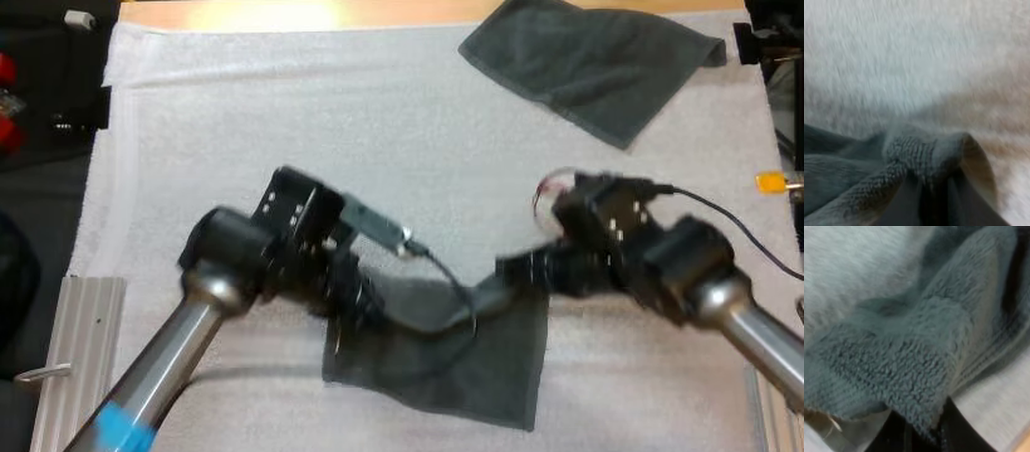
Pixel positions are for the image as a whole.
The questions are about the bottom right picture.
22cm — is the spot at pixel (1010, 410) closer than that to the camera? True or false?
False
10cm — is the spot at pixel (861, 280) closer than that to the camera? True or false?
False
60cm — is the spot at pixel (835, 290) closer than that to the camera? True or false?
True
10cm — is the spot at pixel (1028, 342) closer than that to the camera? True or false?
False
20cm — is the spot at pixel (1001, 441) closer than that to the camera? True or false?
False
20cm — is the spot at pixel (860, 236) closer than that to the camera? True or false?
False
